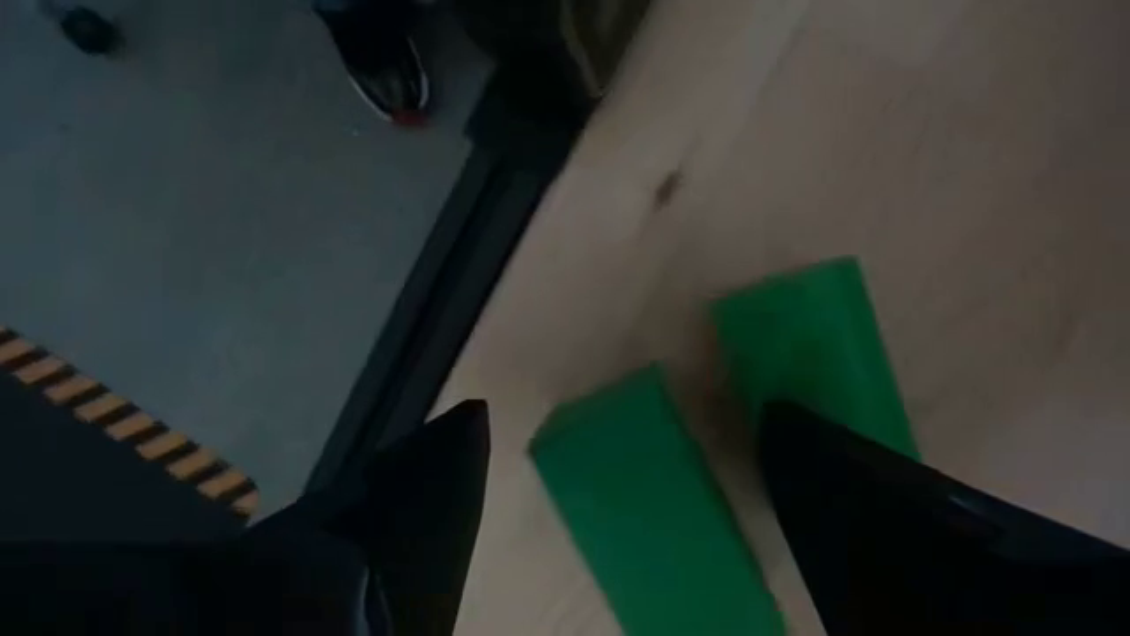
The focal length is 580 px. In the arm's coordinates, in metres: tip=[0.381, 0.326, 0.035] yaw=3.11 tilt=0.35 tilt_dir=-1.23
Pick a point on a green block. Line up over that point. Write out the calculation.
Green block: pixel (618, 458)
Going straight down, the gripper lands at: (624, 417)
Gap right in the image ≈ -0.001 m
Gap up in the image ≈ -0.008 m
Image right, in the arm's axes = (cos(yaw), sin(yaw)) = (cos(3.11), sin(3.11)) = (-1.000, 0.032)
Image up, in the arm's axes = (-sin(yaw), cos(yaw)) = (-0.032, -1.000)
Move = gap right · image right + gap up · image up = -0.001 · (-1.000, 0.032) + (-0.008) · (-0.032, -1.000) = (0.001, 0.008) m
New position = tip + move = (0.381, 0.326) + (0.001, 0.008) = (0.382, 0.334) m
Distance to move = √(0.001² + 0.008²) = 0.008 m
Lined up already (within 0.02 m)? 0.008 < 0.02, so yes
